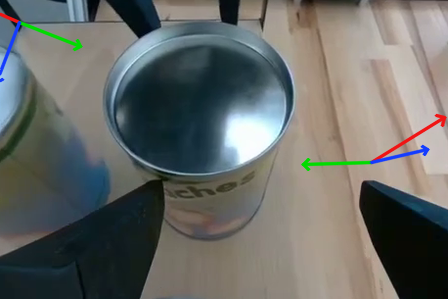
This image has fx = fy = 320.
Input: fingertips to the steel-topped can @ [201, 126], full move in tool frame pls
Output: left by 2.2 centimetres, up by 2.3 centimetres and forward by 0.2 centimetres
